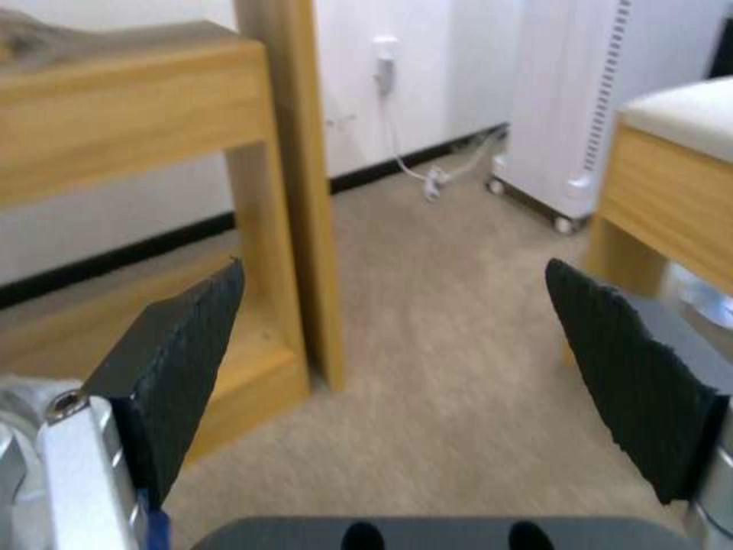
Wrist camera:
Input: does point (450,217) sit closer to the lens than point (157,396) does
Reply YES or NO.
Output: NO.
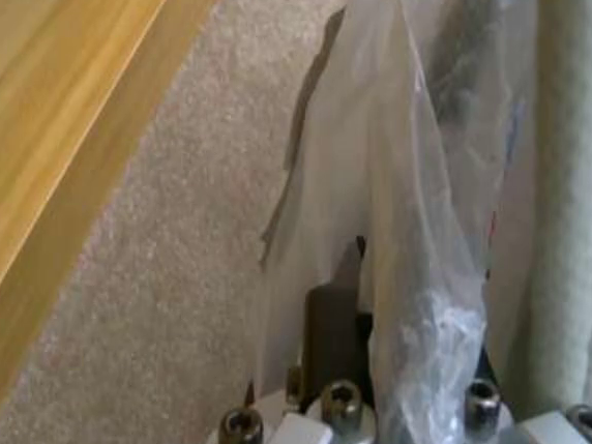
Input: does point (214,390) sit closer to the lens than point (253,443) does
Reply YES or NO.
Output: NO.
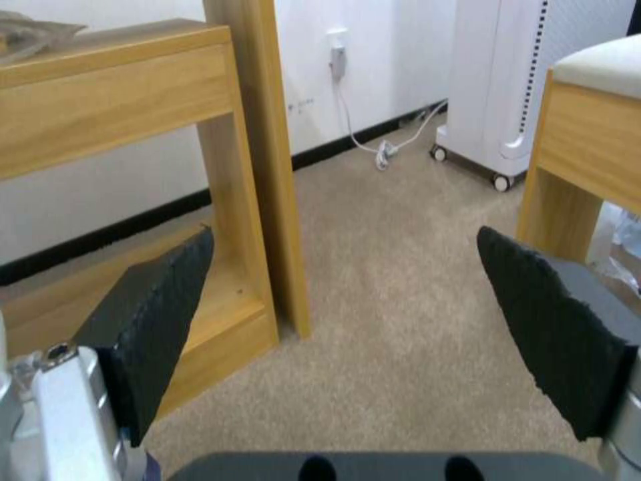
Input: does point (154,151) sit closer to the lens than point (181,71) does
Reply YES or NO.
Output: NO.
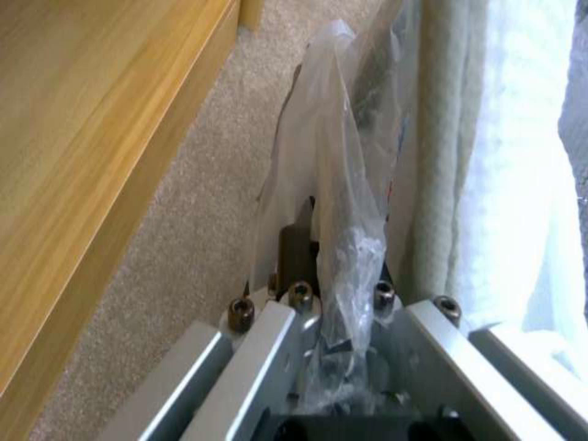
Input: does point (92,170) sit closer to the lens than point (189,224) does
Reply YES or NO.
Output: YES.
